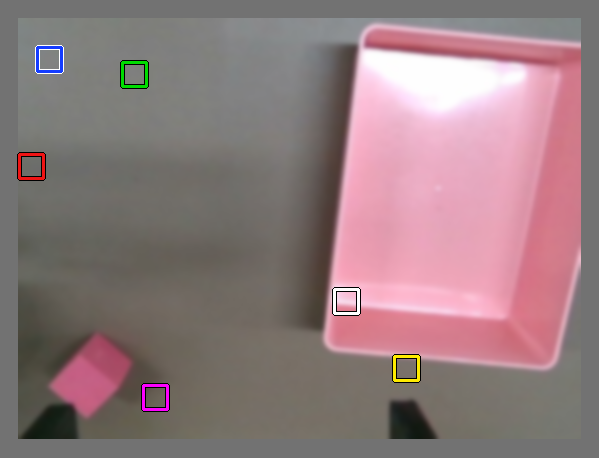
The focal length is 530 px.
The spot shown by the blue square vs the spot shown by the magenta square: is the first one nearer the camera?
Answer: yes
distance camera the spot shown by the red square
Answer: ~0.60 meters
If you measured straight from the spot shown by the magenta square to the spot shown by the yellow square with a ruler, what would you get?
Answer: ~0.32 meters
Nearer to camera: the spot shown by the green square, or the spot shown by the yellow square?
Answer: the spot shown by the green square
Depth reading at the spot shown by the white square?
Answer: ~0.65 meters
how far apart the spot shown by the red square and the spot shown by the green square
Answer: ~0.16 meters
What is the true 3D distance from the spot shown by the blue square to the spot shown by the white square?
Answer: ~0.44 meters
